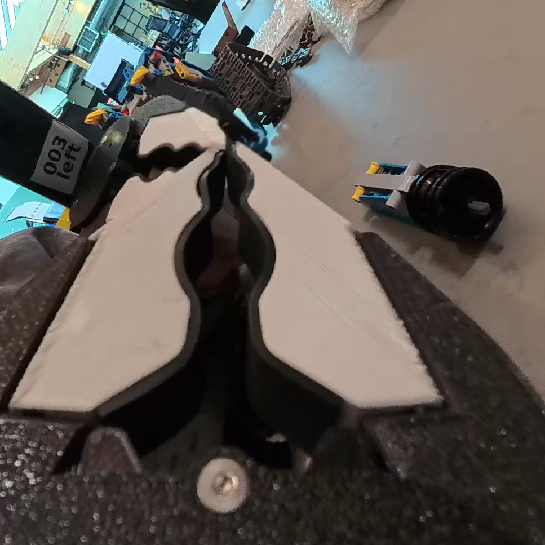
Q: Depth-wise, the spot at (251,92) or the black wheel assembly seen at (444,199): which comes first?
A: The black wheel assembly seen at (444,199).
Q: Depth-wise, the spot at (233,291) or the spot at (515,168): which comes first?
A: The spot at (515,168).
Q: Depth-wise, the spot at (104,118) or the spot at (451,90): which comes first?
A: The spot at (451,90).
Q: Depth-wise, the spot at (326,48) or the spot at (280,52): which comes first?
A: The spot at (326,48).
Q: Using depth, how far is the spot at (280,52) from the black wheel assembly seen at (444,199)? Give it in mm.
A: 447 millimetres.
